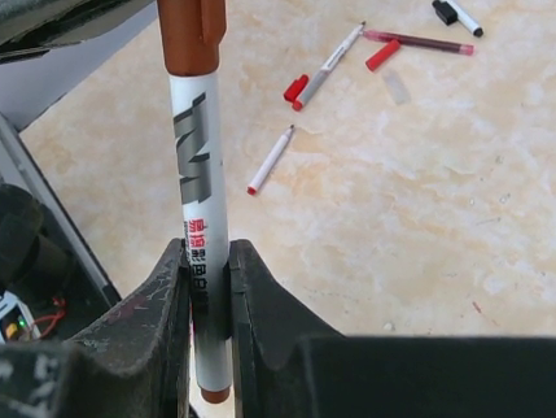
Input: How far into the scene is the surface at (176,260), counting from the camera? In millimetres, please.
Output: I'd estimate 124 mm.
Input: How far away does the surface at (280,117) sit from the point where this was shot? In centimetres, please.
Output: I'd say 54.5 cm.
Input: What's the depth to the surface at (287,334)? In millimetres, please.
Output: The depth is 83 mm.
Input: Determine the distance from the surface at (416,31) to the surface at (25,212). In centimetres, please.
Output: Straight line: 43.4 cm.
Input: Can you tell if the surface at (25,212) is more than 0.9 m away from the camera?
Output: No.
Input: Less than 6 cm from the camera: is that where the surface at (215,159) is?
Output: No.
